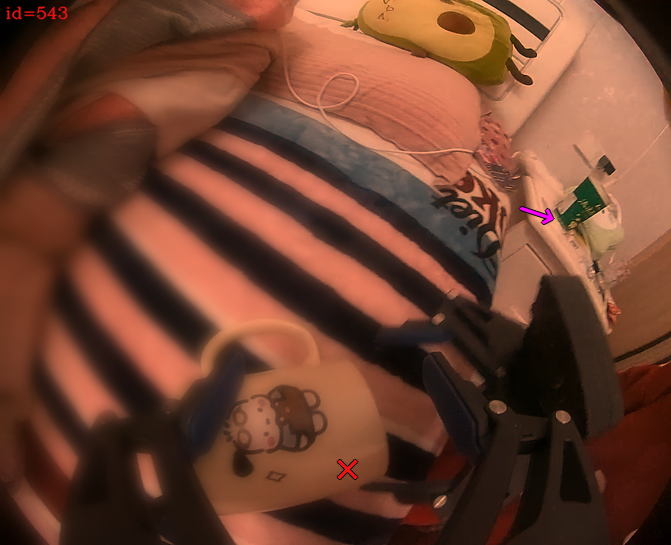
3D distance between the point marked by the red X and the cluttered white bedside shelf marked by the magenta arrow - 629 millimeters
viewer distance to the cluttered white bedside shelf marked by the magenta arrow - 416 millimeters
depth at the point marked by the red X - 99 millimeters
